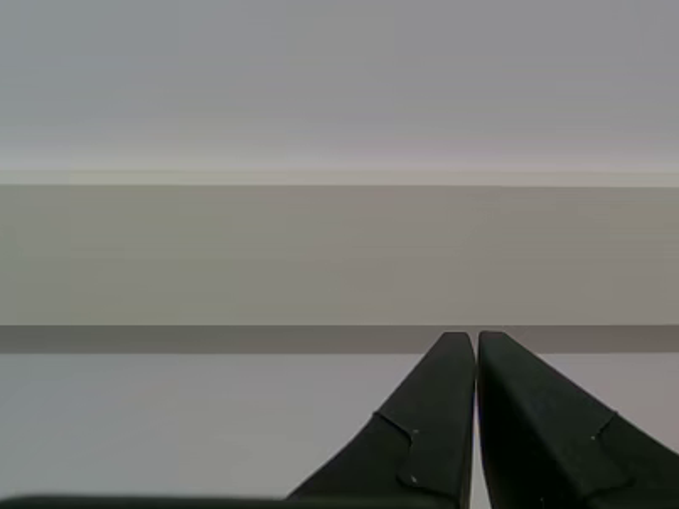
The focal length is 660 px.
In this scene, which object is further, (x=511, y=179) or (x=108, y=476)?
(x=108, y=476)

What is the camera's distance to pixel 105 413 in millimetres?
632

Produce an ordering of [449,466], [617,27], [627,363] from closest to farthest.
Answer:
[449,466], [617,27], [627,363]

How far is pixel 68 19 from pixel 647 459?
0.511 meters

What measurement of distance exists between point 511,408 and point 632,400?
58.5 cm

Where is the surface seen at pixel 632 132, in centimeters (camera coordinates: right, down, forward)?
(22.3, -9.3, 47.9)

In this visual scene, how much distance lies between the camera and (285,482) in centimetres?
64.4

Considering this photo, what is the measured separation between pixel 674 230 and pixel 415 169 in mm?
212

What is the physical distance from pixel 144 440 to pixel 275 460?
0.124 meters

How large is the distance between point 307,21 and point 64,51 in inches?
6.94

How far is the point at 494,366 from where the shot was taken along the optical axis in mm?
88

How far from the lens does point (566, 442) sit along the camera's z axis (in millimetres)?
65

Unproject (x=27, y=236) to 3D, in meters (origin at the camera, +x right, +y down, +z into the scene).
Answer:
(-0.245, -0.014, 0.547)

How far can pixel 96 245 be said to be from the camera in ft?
1.788

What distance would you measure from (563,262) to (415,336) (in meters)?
0.148

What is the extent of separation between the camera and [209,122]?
0.504 m

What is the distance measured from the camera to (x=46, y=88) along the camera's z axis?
1.650ft

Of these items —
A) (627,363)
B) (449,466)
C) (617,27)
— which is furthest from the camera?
(627,363)

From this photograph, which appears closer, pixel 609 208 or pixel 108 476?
pixel 609 208

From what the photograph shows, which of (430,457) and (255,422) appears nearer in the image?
(430,457)

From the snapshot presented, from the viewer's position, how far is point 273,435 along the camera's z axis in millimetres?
630

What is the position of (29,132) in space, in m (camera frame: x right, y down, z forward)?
(-0.231, -0.092, 0.517)

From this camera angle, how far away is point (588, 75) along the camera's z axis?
1.529ft
